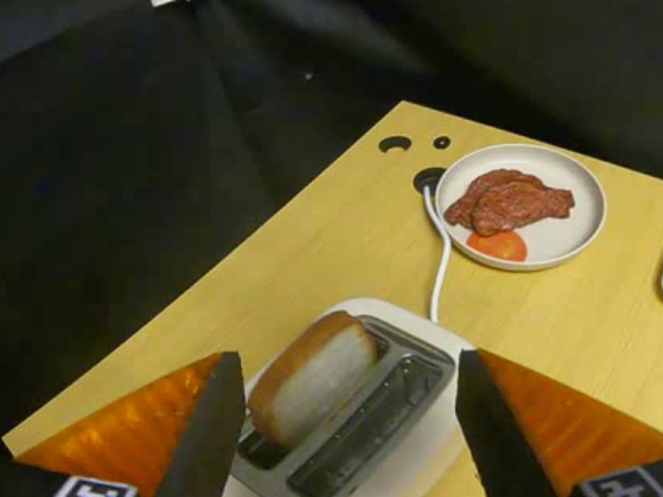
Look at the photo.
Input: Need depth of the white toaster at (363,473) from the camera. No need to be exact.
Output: I'd estimate 268 mm.
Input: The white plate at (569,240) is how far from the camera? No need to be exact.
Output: Around 543 mm.
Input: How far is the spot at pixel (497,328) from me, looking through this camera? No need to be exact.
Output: Maybe 496 mm.
